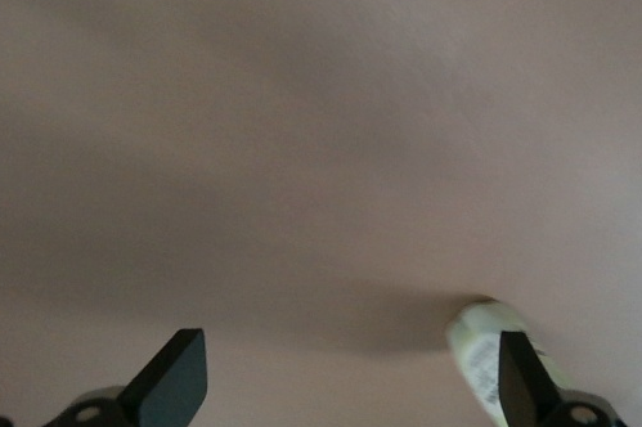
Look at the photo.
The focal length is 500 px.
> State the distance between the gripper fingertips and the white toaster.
No white toaster in view, so I can't say.
> Give the pixel coordinates of the tube.
480,345
